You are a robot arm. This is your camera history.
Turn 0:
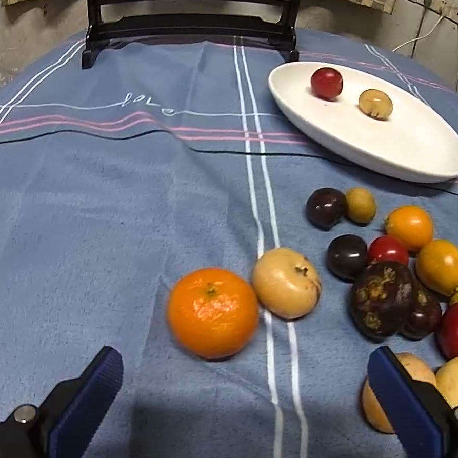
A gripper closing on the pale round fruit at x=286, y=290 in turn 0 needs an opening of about 0.041 meters.
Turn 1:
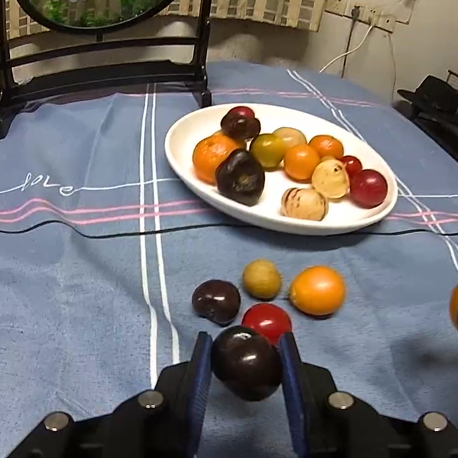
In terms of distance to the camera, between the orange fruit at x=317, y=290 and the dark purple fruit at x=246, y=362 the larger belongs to the orange fruit.
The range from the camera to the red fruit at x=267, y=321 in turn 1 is 0.188 meters.
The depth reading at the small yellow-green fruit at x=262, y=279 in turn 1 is 0.219 meters.
